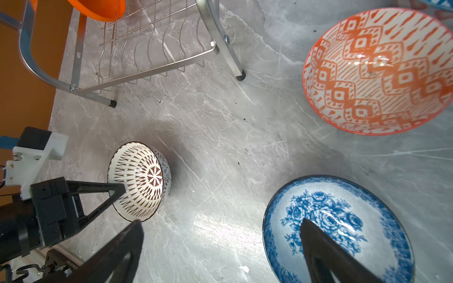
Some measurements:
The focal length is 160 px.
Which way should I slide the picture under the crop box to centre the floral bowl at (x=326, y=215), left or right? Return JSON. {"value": "left"}
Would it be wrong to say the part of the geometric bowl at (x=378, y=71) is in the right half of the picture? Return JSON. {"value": "no"}
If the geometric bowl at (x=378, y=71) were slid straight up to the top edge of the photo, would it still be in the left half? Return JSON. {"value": "no"}
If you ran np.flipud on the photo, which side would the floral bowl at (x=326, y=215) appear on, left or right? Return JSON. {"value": "right"}
